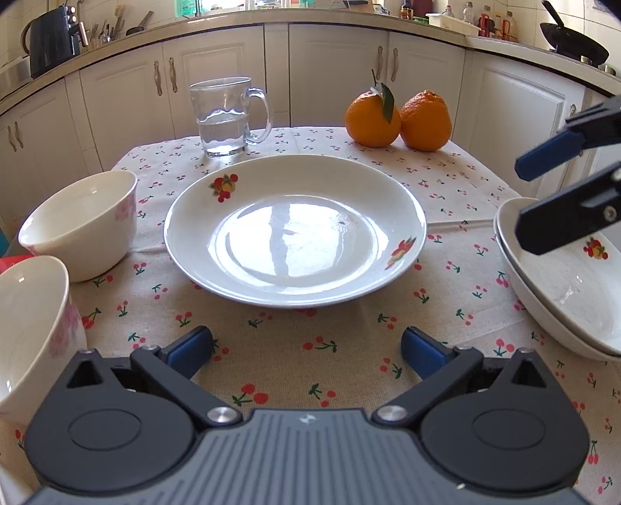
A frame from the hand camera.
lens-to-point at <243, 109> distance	31.7 cm
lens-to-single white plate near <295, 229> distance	22.8 cm
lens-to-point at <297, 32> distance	79.8 cm
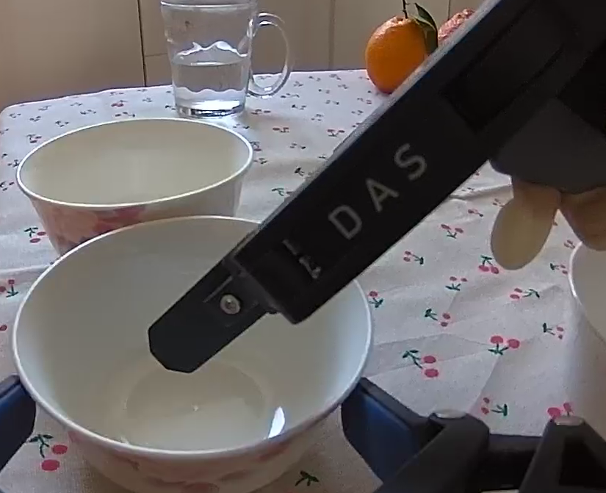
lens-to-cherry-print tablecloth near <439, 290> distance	26.8 cm
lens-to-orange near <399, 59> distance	50.9 cm
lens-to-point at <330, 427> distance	19.1 cm
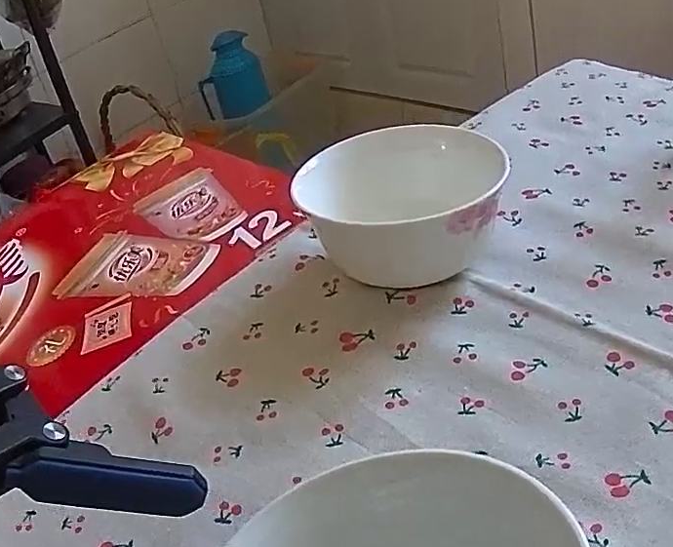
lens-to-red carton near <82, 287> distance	52.8 cm
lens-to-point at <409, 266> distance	35.2 cm
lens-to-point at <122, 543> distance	29.0 cm
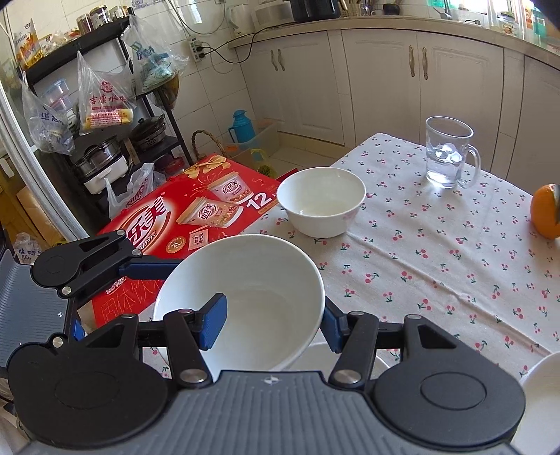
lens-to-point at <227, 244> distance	16.7 cm
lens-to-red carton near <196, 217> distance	48.3 cm
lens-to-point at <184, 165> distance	133.7 cm
